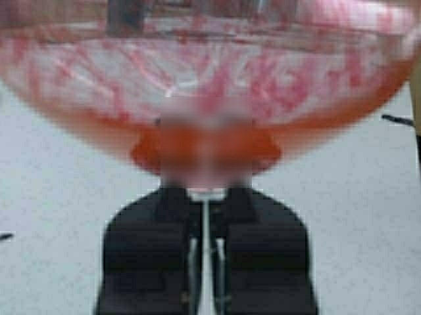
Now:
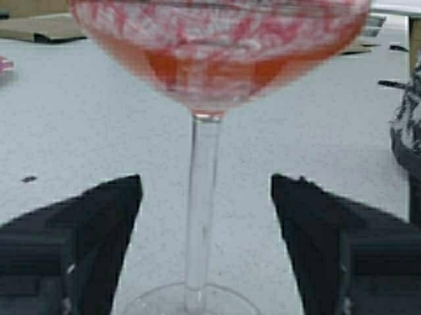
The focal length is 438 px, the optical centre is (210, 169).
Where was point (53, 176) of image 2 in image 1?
[33, 233]
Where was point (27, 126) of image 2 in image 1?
[7, 162]
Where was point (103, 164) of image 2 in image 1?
[91, 217]
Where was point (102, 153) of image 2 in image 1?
[91, 202]
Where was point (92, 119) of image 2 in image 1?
[80, 155]
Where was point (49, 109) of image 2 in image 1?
[32, 139]
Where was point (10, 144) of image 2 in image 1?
out of view
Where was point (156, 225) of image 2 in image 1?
hidden
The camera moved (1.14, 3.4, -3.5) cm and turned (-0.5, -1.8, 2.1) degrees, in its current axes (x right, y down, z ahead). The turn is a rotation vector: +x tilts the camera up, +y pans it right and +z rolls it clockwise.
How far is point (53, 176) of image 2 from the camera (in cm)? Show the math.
In image 1: (33, 233)
Lens distortion: small
Corrected for the turn = (33, 233) rotated by (0.5, 1.8, -2.1) degrees = (51, 234)
Disparity in y = 234 - 176 = 58 px
Pixels from centre = 234 - 169 = 65 px
Depth = (focal length * move down - pixels from centre * move ahead) / disparity = (438 * 3.4 - 65 * (-3.5)) / 58 = (1489.2 - (-227.5)) / 58 = 1716.7 / 58 = 29.6 cm
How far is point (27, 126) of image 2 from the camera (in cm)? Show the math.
In image 1: (7, 162)
Lens distortion: small
Corrected for the turn = (7, 162) rotated by (0.5, 1.8, -2.1) degrees = (23, 165)
Disparity in y = 165 - 126 = 39 px
Pixels from centre = 165 - 169 = -4 px
Depth = (focal length * move down - pixels from centre * move ahead) / disparity = (438 * 3.4 - (-4) * (-3.5)) / 39 = (1489.2 - 14) / 39 = 1475.2 / 39 = 37.8 cm
